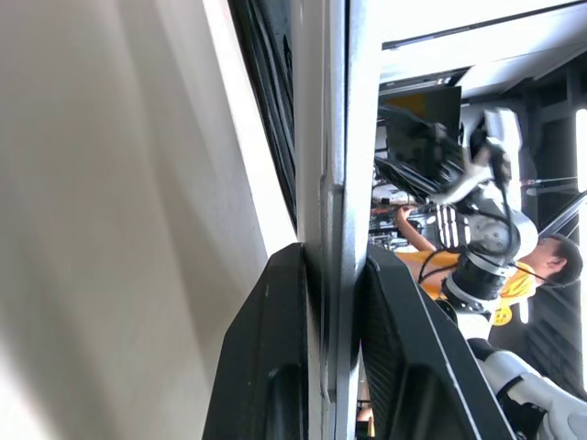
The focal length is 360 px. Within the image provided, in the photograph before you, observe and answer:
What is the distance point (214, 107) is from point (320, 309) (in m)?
0.201

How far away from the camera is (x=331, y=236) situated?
69 millimetres

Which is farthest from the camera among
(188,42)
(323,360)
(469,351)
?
(188,42)

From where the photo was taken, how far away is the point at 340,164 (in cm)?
6.4

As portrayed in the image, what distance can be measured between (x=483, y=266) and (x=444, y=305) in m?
0.073

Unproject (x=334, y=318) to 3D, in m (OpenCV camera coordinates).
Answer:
(0.009, 0.021, 0.077)

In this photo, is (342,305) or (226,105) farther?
(226,105)

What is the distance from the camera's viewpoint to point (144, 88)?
6.77 inches

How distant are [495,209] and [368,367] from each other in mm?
417

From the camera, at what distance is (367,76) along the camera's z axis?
0.201 feet

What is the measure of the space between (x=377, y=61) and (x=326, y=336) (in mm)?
57

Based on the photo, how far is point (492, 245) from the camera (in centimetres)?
44.0

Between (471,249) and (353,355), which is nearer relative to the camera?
(353,355)

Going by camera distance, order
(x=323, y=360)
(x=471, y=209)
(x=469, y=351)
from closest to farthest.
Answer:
(x=469, y=351) → (x=323, y=360) → (x=471, y=209)

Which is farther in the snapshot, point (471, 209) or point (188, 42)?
point (471, 209)

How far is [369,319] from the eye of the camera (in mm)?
74

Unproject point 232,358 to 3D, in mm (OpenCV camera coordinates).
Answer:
(-10, 24, 62)

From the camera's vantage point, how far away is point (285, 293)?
0.232 feet

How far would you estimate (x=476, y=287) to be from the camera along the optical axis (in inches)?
18.26

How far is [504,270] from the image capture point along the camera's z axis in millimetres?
445

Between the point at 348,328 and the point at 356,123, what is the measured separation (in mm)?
44

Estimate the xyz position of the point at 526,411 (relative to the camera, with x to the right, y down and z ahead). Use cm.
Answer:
(24.6, 20.1, 37.2)
